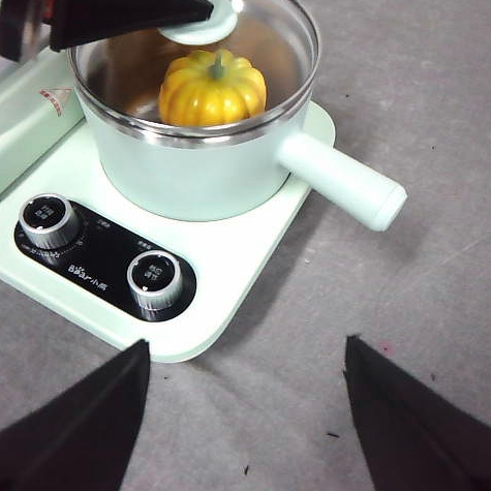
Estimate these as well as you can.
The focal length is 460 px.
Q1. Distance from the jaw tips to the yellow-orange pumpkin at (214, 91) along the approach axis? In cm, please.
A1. about 24.4 cm

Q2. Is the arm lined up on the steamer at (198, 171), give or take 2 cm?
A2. no

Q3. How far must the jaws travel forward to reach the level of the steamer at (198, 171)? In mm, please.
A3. about 176 mm

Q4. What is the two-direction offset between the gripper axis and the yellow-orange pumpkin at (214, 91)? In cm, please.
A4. left: 2.3 cm and up: 5.1 cm

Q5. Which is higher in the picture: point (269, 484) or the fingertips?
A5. the fingertips

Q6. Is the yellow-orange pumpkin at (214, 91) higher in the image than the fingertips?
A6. yes

